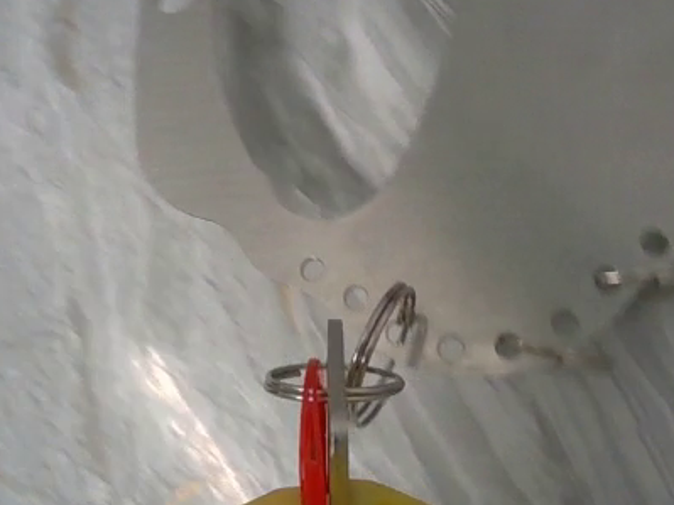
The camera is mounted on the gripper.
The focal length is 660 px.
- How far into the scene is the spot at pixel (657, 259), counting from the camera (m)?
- It's 0.119 m away.
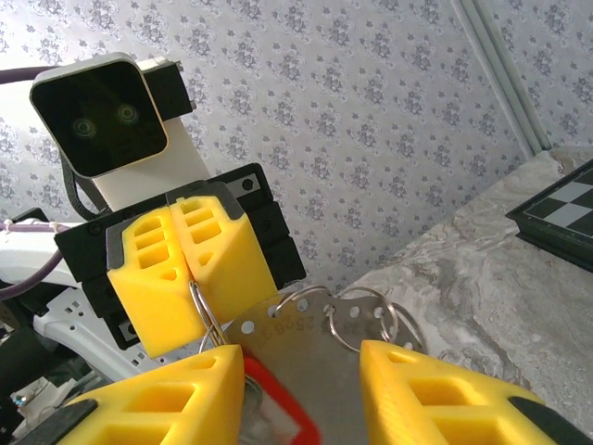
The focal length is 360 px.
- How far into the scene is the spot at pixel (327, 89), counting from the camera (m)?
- It's 0.715 m away.
